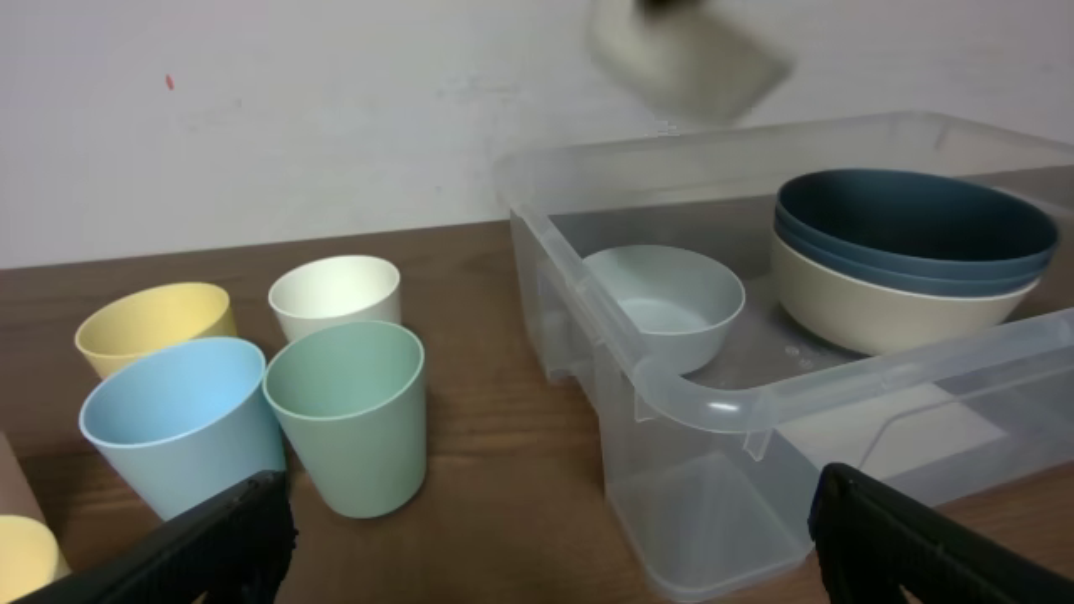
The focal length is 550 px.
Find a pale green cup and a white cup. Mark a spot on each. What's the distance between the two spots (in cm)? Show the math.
Pale green cup: at (344, 378), depth ≈ 30.8 cm
White cup: at (341, 291), depth ≈ 36.5 cm
Offset in the image plane ≈ 5.6 cm
Depth offset = 36.5 - 30.8 = 5.7 cm
Straight-line distance = √(offset in the image plane² + depth offset²) = √(5.6² + 5.7²) = 8.0 cm
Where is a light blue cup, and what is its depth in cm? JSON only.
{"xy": [192, 453], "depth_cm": 23.7}
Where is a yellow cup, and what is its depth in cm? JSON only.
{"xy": [173, 312], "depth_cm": 33.6}
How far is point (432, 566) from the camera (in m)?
0.27
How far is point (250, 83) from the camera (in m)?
0.51
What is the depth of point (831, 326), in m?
0.37
